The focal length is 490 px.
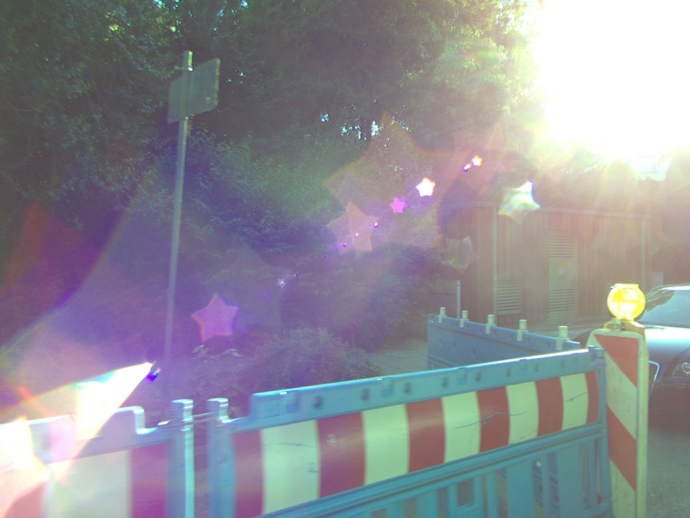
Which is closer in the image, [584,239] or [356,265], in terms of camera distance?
[356,265]

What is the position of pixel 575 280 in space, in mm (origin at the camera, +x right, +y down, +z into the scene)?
(6265, 582, 13793)

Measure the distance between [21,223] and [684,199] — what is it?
67.2ft

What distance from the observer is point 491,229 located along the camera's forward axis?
11.5 meters

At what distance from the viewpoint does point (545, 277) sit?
512 inches

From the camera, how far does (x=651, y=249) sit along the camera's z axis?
18833 mm

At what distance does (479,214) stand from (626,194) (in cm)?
1070

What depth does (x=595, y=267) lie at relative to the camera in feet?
46.7

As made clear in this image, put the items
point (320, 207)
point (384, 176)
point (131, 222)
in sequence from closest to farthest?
point (131, 222) < point (320, 207) < point (384, 176)

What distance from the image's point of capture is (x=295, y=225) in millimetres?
8215

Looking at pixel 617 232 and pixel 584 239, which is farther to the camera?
pixel 617 232

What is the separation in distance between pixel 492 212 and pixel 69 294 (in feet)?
29.5

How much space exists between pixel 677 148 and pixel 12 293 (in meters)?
20.7

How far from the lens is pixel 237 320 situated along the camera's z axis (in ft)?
25.3

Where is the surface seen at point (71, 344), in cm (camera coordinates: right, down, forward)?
(-406, 122, 695)

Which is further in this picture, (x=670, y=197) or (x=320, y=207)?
(x=670, y=197)

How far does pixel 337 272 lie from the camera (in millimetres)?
8738

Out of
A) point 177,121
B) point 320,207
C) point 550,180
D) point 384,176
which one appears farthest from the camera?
point 550,180

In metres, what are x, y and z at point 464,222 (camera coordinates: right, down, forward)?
(2.74, -0.81, 11.49)

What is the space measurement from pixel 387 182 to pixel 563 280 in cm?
643

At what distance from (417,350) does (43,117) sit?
20.9ft

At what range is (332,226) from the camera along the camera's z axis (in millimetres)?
9190

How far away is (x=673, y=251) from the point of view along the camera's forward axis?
19.3 meters
